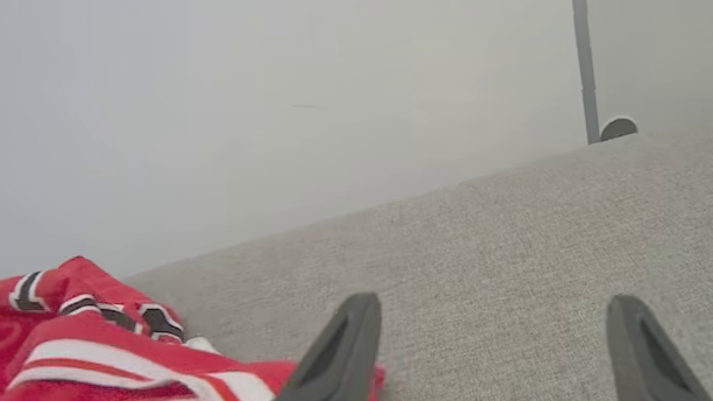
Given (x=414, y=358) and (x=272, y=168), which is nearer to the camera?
(x=414, y=358)

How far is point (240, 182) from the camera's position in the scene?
20.82 inches

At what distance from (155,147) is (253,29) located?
12.9 centimetres

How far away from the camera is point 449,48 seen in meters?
0.479

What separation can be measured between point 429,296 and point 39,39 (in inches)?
14.93

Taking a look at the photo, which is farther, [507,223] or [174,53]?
[174,53]

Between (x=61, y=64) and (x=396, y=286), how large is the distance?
34.9cm

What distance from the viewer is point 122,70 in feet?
1.604

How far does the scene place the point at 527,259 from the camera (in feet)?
0.853

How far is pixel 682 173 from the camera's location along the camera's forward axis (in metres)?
0.282

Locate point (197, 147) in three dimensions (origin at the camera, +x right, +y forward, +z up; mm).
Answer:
(-128, 516, 44)

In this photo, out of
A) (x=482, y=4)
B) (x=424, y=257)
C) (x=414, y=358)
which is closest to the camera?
(x=414, y=358)

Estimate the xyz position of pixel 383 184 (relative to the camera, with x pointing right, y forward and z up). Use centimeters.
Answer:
(2.6, 53.1, 1.4)

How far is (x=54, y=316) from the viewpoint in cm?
23.5

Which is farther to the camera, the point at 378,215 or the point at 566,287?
the point at 378,215

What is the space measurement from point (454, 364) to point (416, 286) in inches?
2.23

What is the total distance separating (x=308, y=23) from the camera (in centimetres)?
47.2

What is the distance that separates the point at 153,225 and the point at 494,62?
32.8 centimetres

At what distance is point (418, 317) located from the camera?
0.823 ft

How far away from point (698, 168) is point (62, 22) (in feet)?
1.489

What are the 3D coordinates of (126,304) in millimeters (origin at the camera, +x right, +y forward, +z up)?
(-84, 235, -39)

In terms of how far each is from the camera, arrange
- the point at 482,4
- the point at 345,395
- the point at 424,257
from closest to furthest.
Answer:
1. the point at 345,395
2. the point at 424,257
3. the point at 482,4

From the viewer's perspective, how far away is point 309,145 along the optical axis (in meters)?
0.515
